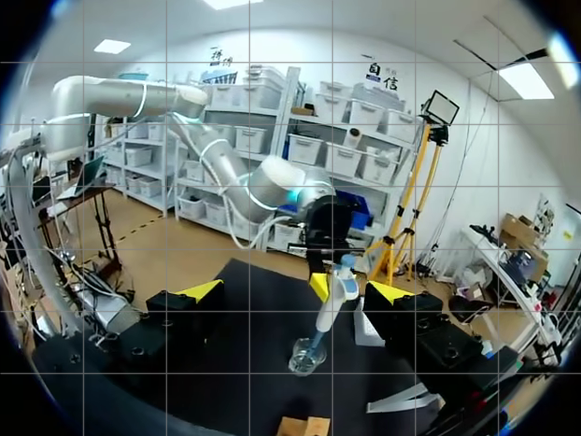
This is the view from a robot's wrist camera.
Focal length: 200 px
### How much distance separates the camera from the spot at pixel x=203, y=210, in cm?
210 cm

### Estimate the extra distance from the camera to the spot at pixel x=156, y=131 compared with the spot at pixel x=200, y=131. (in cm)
132 cm

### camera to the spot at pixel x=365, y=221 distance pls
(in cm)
161 cm

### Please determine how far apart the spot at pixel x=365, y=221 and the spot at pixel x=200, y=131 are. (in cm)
147 cm

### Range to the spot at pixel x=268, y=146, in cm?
187 cm

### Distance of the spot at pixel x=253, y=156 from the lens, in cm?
170 cm

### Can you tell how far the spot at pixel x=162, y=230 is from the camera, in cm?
193 cm

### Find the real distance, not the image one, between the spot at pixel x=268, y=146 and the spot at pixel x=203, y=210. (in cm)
103 cm

